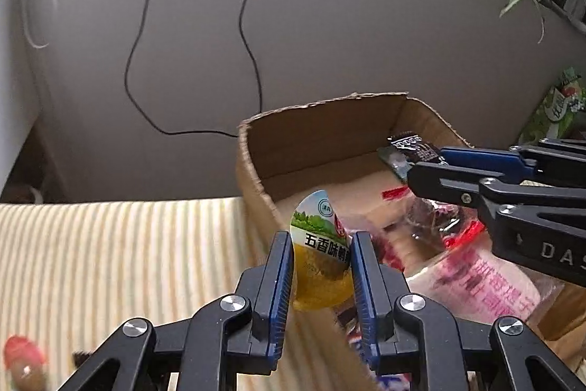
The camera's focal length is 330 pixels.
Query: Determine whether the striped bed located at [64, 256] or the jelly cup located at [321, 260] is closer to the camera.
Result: the jelly cup
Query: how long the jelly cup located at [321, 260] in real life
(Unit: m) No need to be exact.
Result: around 0.04 m
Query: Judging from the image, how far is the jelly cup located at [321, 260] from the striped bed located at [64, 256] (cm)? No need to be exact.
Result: around 19 cm
